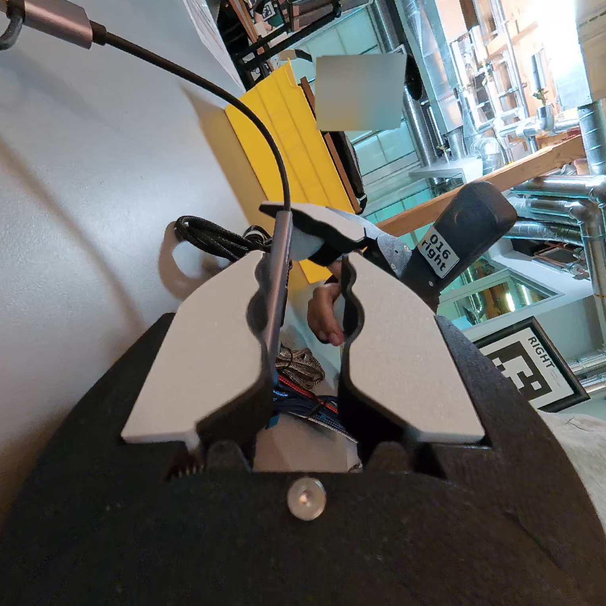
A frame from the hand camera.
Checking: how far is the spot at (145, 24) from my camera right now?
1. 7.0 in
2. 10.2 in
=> 2. 10.2 in
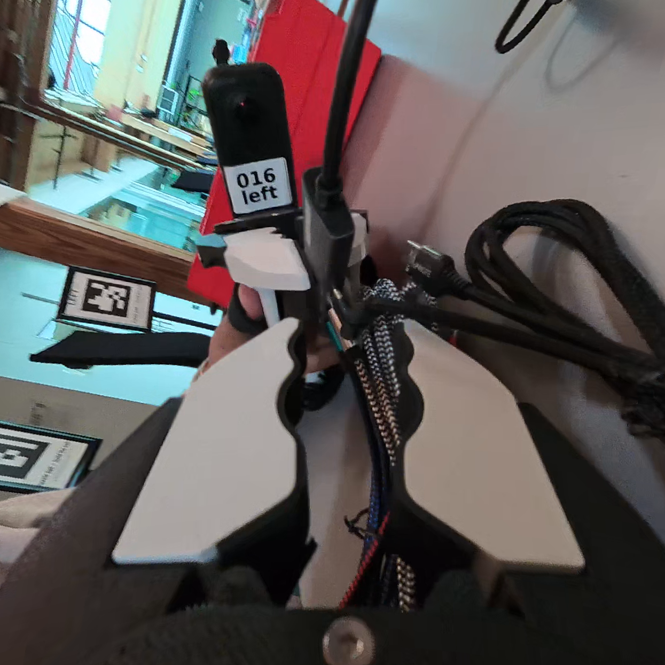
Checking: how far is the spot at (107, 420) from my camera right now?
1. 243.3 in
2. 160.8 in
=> 2. 160.8 in
